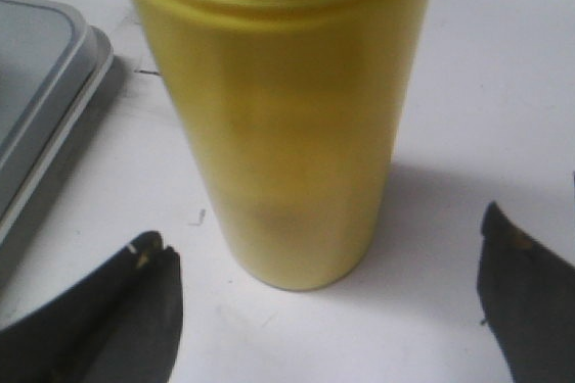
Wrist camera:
**Question:** To get the tool pointing straight at the tall yellow plastic squeeze bottle, which way do I go and by how much? Answer in meters.
**Answer:** Left by 0.008 m, then up by 0.062 m.

